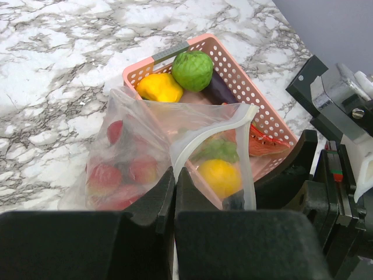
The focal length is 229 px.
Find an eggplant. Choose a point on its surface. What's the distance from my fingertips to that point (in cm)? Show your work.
Where the fingertips would meet: at (178, 171), depth ≈ 14.9 cm
Eggplant: at (221, 90), depth ≈ 45.2 cm
Forward = object depth - fingertip depth = 45.2 - 14.9 = 30.3 cm
Right of the fingertips ≈ 7.2 cm
Down from the fingertips ≈ -12.3 cm
Total distance = sqrt(forward^2 + right^2 + down^2) = sqrt(30.3^2 + 7.2^2 + (-12.3)^2) = 33.5 cm
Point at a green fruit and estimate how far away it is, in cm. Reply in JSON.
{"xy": [192, 70], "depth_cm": 38.0}
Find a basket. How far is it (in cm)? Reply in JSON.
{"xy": [256, 99], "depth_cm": 44.2}
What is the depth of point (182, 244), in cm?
3.1
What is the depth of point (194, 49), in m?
0.437
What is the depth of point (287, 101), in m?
0.573
